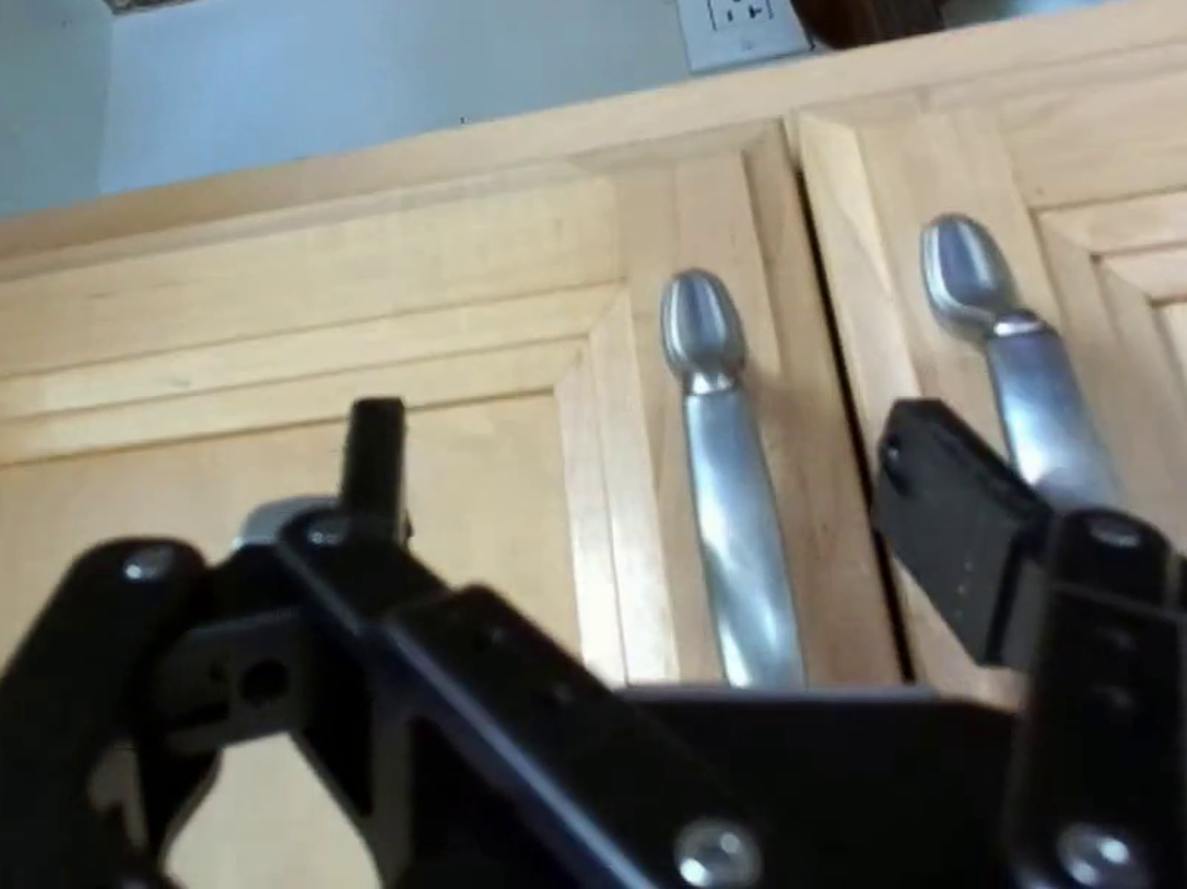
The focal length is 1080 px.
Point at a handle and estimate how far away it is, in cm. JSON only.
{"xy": [705, 348], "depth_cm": 21.9}
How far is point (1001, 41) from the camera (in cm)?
24.9
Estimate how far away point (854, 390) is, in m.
0.221
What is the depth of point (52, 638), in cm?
10.0
